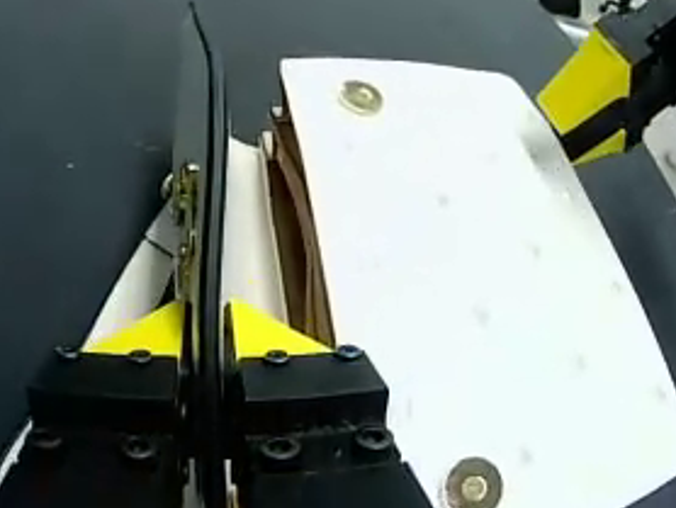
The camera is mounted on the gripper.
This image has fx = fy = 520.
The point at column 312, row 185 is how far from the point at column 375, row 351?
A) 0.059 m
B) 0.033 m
A
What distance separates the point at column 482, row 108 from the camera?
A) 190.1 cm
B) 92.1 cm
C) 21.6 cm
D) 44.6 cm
C
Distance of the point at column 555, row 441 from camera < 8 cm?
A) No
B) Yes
A
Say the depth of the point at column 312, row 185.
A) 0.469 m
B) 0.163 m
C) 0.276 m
B
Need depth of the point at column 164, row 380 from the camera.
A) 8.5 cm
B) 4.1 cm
A
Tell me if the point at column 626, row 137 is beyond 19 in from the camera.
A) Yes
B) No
B
